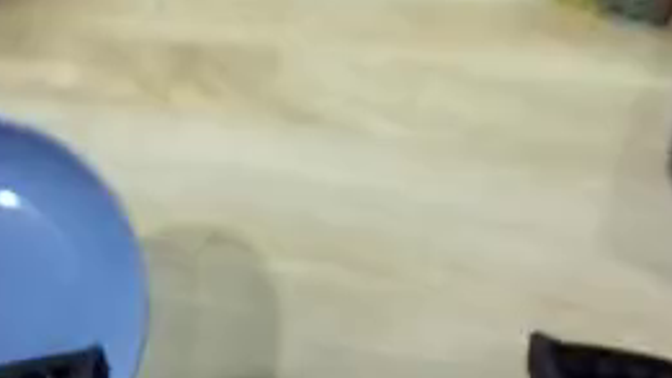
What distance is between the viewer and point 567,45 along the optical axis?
19.92 inches

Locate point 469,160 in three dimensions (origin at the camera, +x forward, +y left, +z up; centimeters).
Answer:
(49.6, -6.9, 1.4)

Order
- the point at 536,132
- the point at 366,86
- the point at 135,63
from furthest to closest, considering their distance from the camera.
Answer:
the point at 135,63 → the point at 366,86 → the point at 536,132

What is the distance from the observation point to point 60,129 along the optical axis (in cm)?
63.8

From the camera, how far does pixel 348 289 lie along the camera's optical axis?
489 mm

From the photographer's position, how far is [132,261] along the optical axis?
40.5cm

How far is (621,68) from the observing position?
1.595ft

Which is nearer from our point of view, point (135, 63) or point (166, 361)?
point (166, 361)

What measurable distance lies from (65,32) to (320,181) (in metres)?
0.267

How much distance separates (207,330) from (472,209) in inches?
6.24

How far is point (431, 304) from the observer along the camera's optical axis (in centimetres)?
46.5

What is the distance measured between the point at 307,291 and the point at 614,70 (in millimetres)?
193

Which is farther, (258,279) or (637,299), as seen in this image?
(258,279)

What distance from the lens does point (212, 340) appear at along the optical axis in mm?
508

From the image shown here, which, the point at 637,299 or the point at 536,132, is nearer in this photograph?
the point at 637,299

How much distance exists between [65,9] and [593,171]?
418 mm

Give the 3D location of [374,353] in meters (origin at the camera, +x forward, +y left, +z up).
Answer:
(0.465, -0.019, -0.082)

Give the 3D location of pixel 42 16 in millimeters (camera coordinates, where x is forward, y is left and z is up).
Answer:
(705, 218, 127)

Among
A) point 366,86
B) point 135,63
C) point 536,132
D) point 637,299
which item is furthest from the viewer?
point 135,63

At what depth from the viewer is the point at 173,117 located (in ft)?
1.970

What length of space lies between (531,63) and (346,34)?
11.9cm

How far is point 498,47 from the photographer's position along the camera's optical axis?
52.4 cm

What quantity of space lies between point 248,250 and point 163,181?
0.086m
